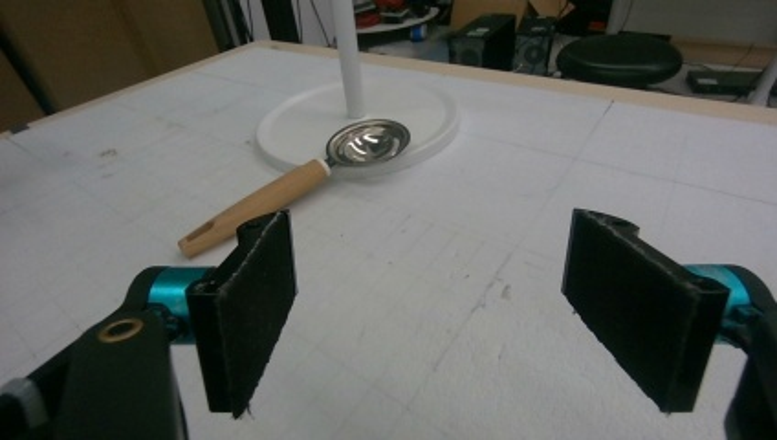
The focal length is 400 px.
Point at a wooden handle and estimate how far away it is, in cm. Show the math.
Location: (292, 186)
Opposite edges: (182, 249), (326, 166)
Apparent span = sqrt((326 - 182)^2 + (249 - 166)^2) = 166 px
True span ≈ 12.0 cm
Distance from the camera = focal length * true span / apparent span = 400 * 12.0 / 166 = 28.9 cm
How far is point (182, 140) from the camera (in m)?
0.44
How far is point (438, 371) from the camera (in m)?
0.20
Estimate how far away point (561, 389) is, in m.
0.18
